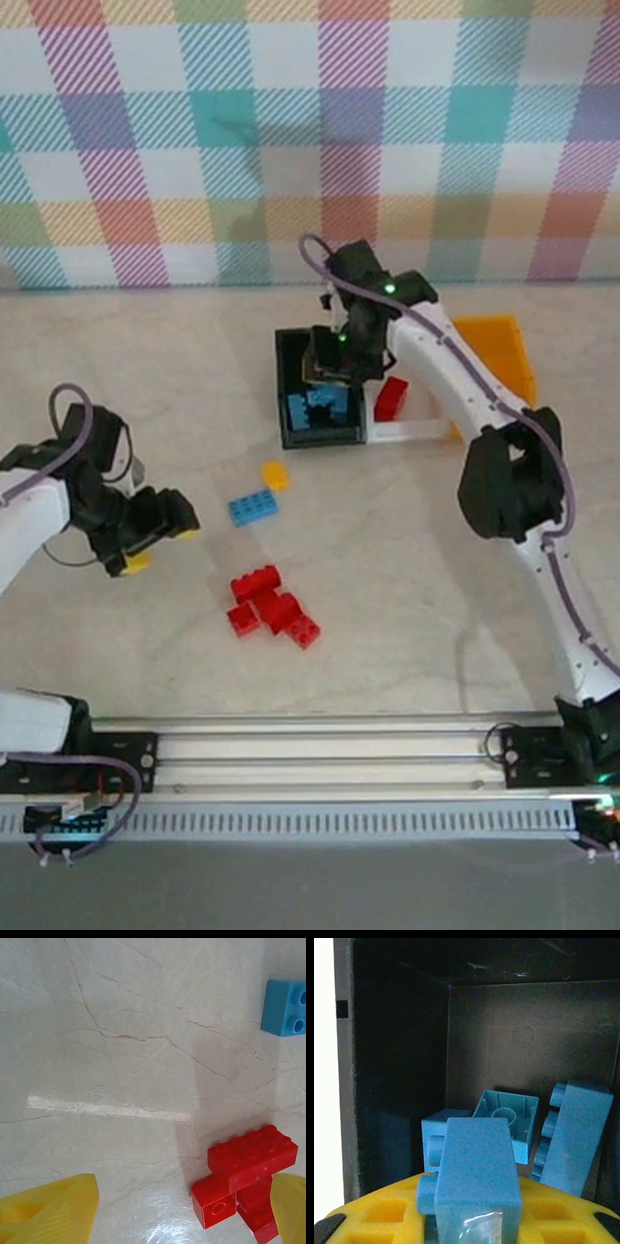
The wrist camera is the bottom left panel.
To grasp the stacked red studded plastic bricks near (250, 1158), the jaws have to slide right.
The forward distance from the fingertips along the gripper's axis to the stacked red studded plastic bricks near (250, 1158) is 74 millimeters.
